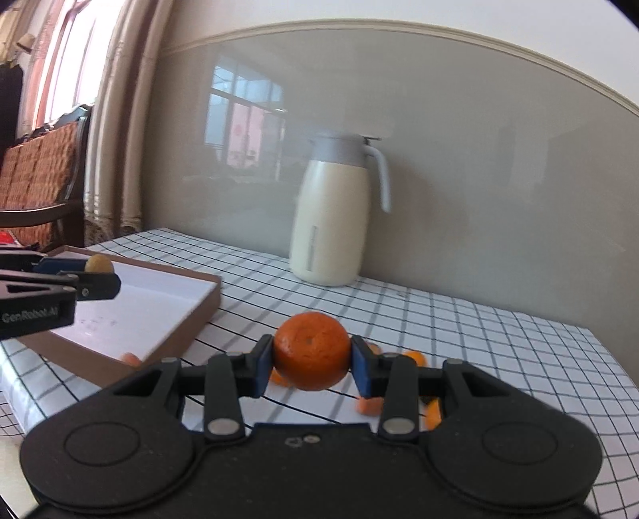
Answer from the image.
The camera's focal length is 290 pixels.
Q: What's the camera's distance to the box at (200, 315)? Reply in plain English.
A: About 0.335 m.
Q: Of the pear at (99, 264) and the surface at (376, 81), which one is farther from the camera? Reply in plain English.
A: The surface at (376, 81), I'd say.
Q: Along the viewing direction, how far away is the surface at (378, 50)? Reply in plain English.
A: 0.495 m or so.
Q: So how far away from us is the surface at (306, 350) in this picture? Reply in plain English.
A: 0.128 m.
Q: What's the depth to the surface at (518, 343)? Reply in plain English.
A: Roughly 0.407 m from the viewpoint.
